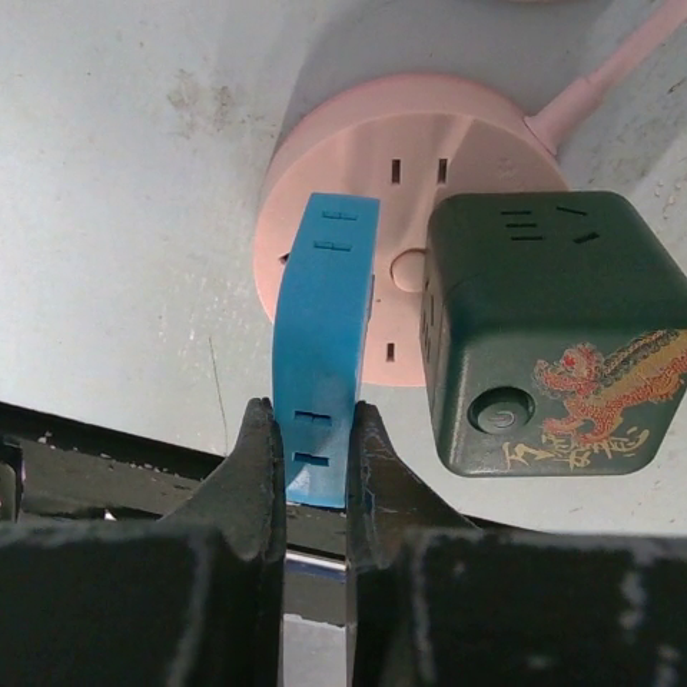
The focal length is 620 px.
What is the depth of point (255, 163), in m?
0.200
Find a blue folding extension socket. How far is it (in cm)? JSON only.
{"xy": [328, 271], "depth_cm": 11.7}
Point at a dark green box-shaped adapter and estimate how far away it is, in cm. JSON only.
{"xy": [564, 335], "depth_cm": 13.0}
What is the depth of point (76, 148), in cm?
19.8
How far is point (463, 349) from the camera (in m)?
0.135
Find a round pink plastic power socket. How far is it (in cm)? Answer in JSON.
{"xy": [417, 139], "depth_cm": 16.3}
